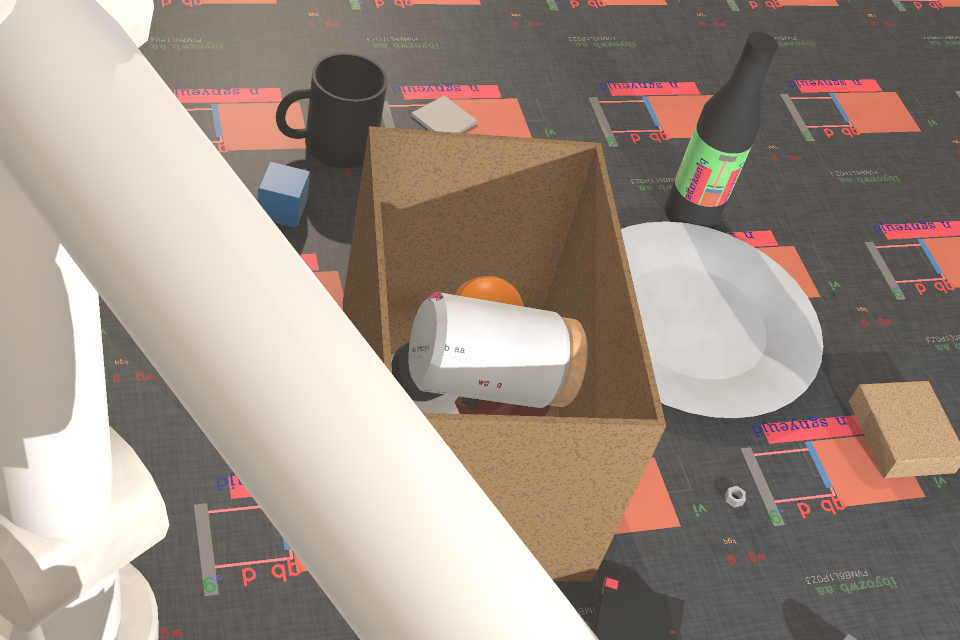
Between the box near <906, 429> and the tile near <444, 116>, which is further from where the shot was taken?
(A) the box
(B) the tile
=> (B)
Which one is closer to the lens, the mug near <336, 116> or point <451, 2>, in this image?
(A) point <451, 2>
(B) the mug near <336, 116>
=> (B)
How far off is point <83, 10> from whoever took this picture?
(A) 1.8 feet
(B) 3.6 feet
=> (A)
